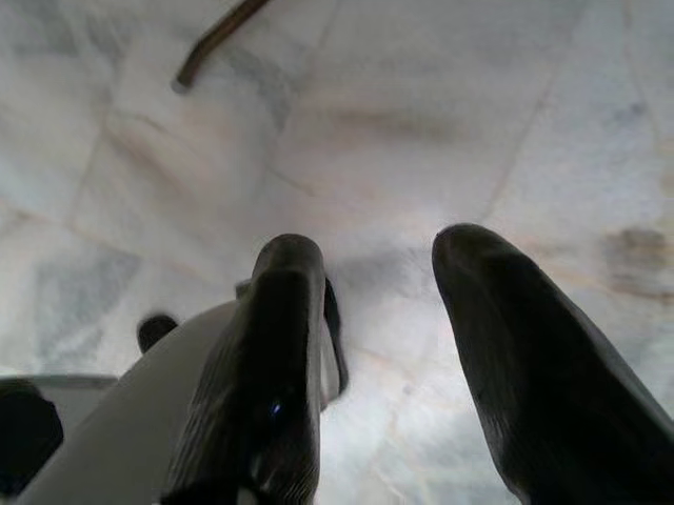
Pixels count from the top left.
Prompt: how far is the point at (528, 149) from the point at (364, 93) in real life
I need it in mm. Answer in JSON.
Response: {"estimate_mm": 244}

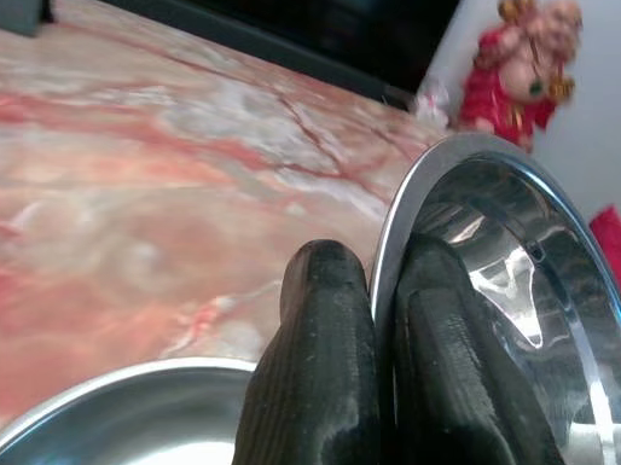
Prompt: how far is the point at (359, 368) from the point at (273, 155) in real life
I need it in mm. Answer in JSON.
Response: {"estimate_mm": 442}

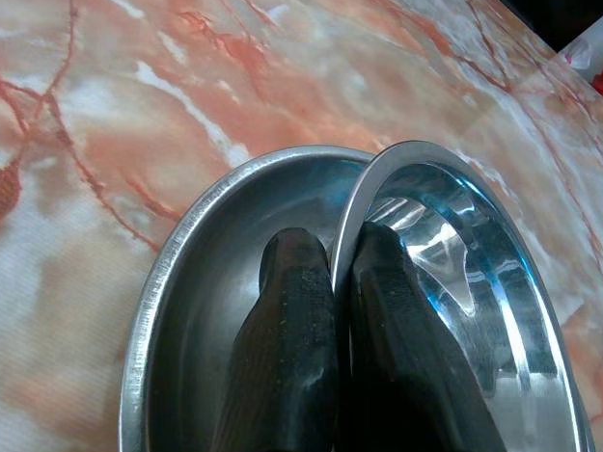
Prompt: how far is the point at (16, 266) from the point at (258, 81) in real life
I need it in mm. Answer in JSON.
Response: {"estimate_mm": 149}

